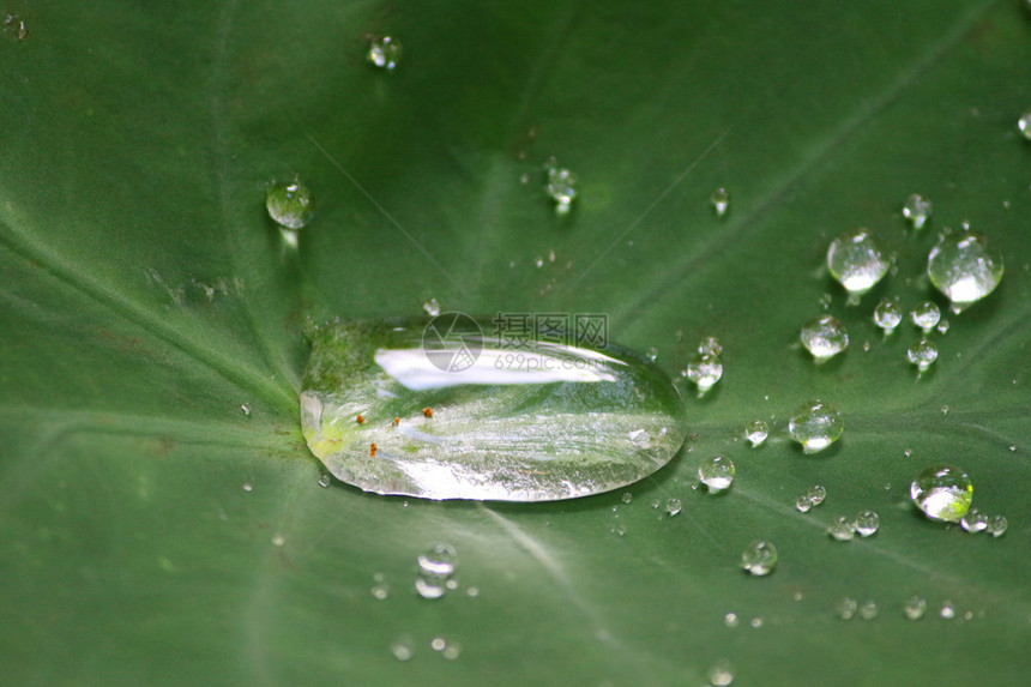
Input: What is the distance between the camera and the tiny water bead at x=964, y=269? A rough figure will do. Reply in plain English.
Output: Measured from the camera, the tiny water bead at x=964, y=269 is 0.08 metres away.
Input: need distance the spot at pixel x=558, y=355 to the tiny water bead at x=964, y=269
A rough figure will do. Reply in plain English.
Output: The 3D distance between the spot at pixel x=558, y=355 and the tiny water bead at x=964, y=269 comes to 0.03 metres.
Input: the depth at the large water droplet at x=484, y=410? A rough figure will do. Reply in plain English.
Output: The image puts the large water droplet at x=484, y=410 at a depth of 0.08 metres.
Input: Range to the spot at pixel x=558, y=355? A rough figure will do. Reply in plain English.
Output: The image puts the spot at pixel x=558, y=355 at a depth of 0.08 metres.
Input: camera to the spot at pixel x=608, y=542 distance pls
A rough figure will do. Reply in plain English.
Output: The spot at pixel x=608, y=542 has a depth from the camera of 0.07 metres.
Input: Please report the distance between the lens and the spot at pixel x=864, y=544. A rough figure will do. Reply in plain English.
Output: The depth of the spot at pixel x=864, y=544 is 0.07 metres.
